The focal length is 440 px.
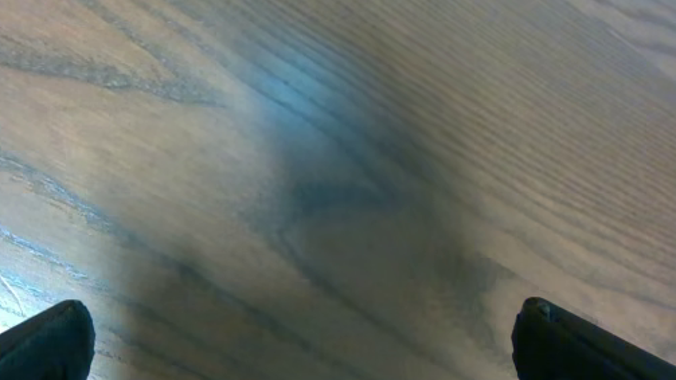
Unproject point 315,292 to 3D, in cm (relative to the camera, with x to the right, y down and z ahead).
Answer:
(-0.9, 4.1, 17.5)

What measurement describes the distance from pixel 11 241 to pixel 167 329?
60 mm

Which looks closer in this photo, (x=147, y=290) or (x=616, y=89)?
(x=147, y=290)

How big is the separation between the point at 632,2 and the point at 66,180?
1.166ft

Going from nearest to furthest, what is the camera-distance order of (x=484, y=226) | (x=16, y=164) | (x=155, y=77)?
(x=16, y=164) < (x=155, y=77) < (x=484, y=226)

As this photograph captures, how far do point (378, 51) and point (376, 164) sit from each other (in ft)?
0.186

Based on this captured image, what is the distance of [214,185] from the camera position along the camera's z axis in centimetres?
16.6

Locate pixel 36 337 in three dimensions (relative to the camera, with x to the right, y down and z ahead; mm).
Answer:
(-55, 27, 75)

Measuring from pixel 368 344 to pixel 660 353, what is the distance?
172mm

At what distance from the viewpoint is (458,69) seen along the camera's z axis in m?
0.230

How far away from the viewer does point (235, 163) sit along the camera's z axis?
0.171 metres

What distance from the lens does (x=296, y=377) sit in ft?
0.544

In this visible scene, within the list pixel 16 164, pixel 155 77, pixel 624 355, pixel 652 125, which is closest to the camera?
pixel 624 355

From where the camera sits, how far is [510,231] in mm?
222

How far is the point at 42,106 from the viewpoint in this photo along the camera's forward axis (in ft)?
0.477

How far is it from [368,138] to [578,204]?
0.127m

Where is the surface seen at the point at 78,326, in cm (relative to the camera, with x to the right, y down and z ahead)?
(-5.5, 2.9, 8.9)

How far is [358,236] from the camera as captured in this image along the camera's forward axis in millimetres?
188

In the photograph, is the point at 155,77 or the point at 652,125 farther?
the point at 652,125

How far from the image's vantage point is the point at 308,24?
198 millimetres

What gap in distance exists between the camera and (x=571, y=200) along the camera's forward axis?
243mm

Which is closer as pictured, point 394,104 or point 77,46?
point 77,46

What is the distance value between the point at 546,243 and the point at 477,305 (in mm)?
54
